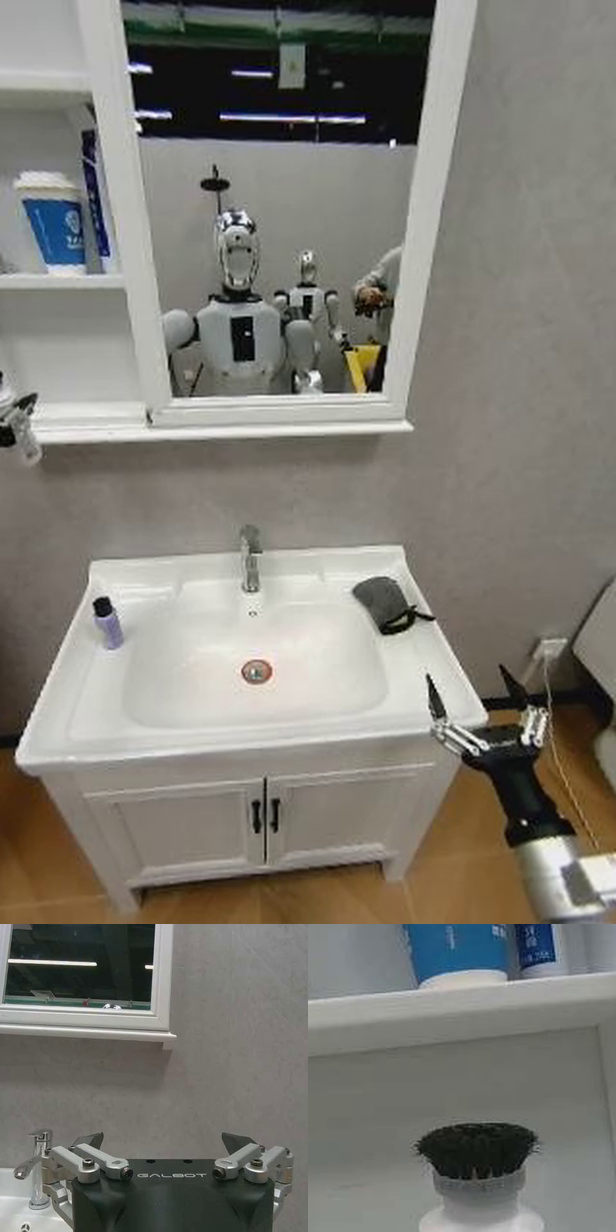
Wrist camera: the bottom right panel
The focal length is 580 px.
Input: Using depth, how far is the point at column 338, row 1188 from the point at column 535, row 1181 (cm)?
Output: 14.2 cm.
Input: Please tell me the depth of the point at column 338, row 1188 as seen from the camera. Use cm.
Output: 39.8 cm.
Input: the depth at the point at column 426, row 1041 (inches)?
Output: 15.8 in.
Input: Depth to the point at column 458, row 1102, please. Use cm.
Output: 41.9 cm.
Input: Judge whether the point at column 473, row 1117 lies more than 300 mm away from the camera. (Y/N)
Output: Y.
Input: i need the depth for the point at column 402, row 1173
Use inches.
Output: 16.0 in.
